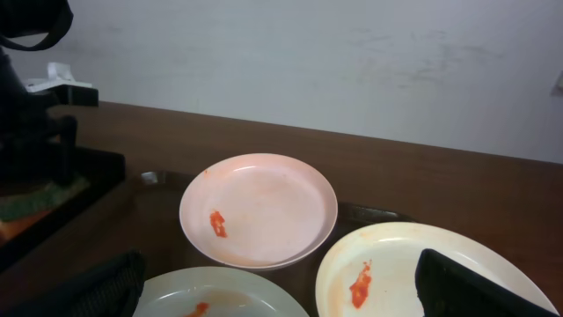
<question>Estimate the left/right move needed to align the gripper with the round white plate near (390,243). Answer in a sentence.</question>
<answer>The left/right displacement of the round white plate near (390,243) relative to the tool tip is 0.120 m right.</answer>
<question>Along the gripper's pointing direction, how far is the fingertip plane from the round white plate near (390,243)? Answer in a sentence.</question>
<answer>Looking down the gripper's axis, the fingertips are behind the round white plate near (390,243) by 0.172 m.</answer>
